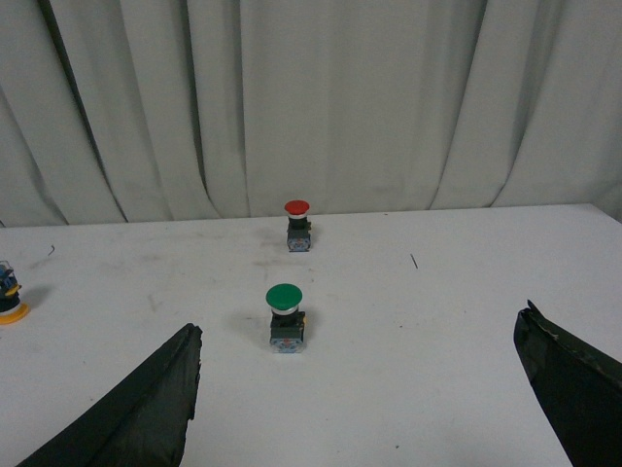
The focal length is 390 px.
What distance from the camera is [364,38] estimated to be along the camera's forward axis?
0.534m

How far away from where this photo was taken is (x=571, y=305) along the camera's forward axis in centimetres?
49.4

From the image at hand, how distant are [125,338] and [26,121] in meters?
0.385

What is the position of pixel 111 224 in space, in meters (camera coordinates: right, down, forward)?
(-0.371, -0.026, 0.713)

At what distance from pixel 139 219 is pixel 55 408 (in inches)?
15.28

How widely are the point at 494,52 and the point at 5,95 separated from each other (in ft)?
2.347

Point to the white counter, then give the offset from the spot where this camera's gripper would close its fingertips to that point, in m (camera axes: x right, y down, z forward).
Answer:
(436,321), offset (0.146, 0.080, 0.374)

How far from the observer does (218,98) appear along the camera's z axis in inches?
22.63

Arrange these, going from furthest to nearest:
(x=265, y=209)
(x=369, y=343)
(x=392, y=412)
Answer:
(x=265, y=209) > (x=369, y=343) > (x=392, y=412)

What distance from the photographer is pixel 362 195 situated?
2.269ft

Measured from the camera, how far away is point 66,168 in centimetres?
63.6

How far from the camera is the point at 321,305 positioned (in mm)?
505

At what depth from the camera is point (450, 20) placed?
1.769 feet

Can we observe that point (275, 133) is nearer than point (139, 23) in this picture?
No

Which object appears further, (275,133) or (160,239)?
(160,239)

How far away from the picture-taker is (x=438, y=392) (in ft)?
1.269

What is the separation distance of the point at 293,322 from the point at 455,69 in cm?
44.8

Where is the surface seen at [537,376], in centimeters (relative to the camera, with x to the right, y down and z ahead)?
(5.2, 3.2, 8.8)
